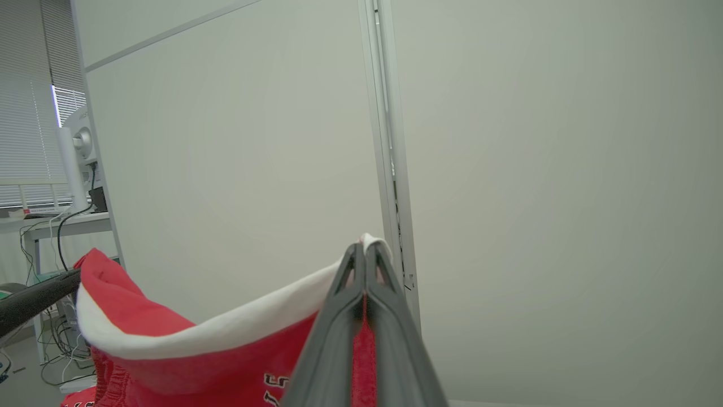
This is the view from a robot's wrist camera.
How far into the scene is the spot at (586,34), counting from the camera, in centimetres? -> I'd say 52.7 centimetres.
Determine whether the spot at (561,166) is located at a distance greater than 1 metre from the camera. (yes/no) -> no
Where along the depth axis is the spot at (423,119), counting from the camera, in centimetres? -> It's about 65.0 centimetres away.
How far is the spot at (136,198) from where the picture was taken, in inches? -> Roughly 37.8 inches from the viewpoint.
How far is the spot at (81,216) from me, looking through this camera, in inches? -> 44.7 inches or so.
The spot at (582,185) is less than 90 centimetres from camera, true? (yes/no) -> yes
